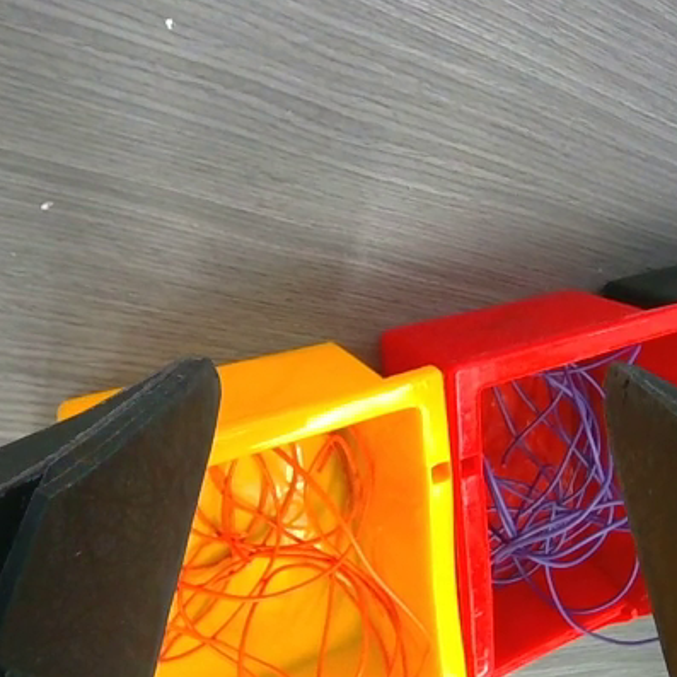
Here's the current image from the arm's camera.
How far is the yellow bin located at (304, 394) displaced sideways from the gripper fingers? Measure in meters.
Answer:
My estimate is 0.032 m left.
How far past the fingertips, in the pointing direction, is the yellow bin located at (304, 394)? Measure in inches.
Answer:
It's 0.9 in.
